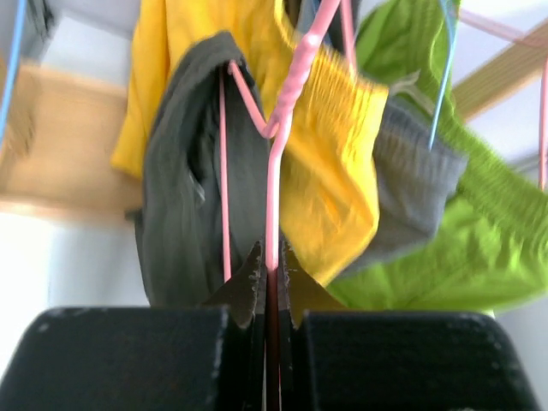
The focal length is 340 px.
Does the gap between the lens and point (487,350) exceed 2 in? no
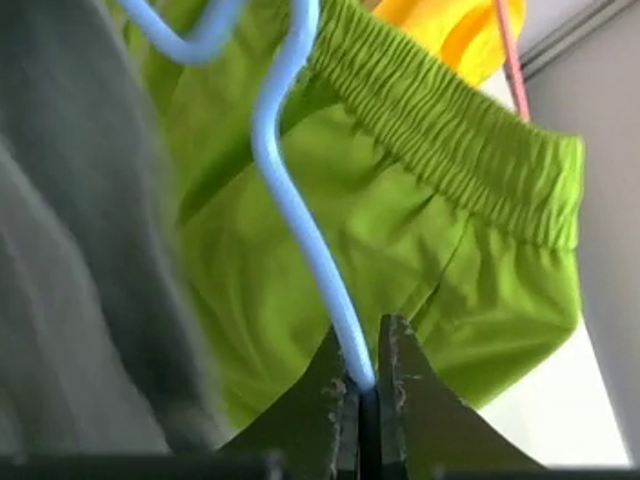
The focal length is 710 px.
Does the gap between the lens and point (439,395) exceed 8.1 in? no
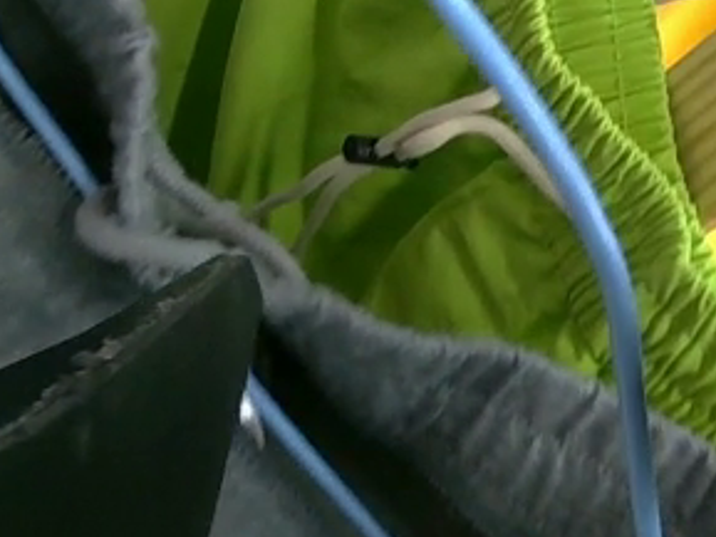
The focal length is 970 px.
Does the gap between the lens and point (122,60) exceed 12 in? no
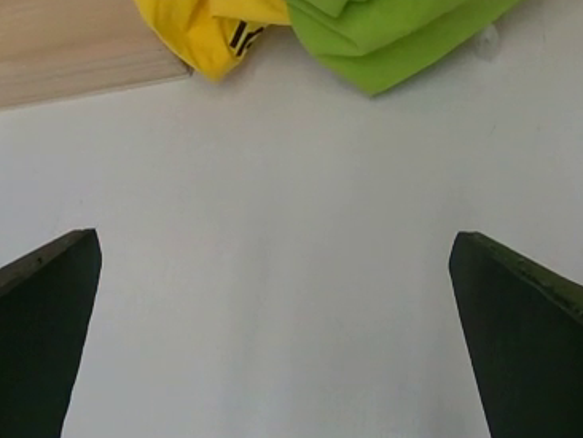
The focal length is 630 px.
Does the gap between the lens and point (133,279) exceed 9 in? yes
